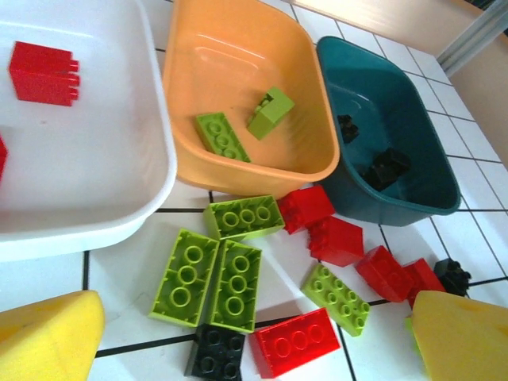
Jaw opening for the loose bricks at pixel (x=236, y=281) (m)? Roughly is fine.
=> 0.03 m
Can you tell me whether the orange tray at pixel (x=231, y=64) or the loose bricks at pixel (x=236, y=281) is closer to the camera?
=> The loose bricks
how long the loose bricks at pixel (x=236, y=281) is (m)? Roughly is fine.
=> 0.06 m
